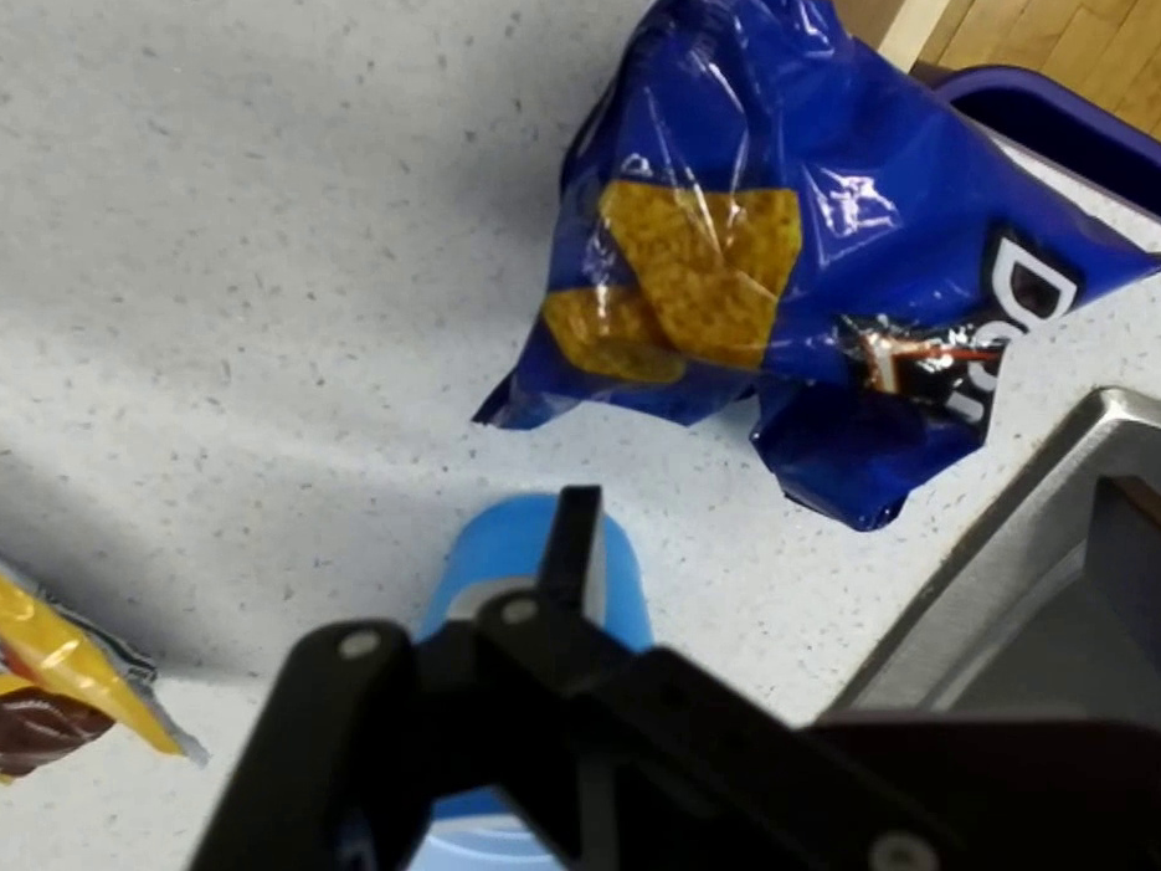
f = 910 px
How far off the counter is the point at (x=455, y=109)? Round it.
0.00 m.
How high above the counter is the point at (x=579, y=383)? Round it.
0.07 m.
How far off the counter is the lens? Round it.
0.22 m.
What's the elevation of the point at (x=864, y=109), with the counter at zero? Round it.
0.03 m.
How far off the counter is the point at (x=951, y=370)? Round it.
0.07 m.
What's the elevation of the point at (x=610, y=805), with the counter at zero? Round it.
0.16 m.
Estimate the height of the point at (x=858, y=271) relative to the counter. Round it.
0.06 m.
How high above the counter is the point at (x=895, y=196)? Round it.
0.04 m.
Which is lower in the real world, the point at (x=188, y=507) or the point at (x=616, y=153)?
The point at (x=188, y=507).
